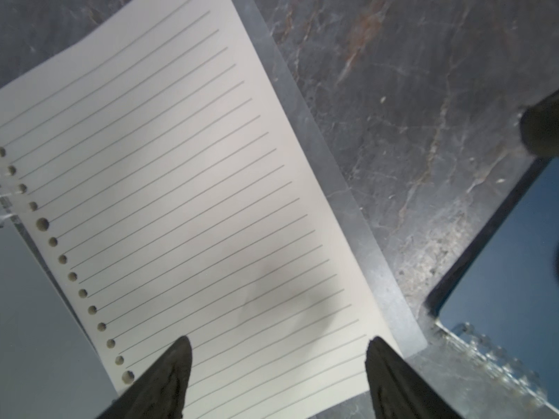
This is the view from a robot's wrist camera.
- Which is further into the scene, pixel column 78, row 388 or pixel column 342, row 54?
= pixel column 78, row 388
- How far does pixel column 174, row 282 lie from the point of view of this shot? Use inches. Leave out the unit.
= 4.9
- Give the depth of pixel column 407, row 39 relative to the camera. Use inches. Leave out the unit.
= 4.2
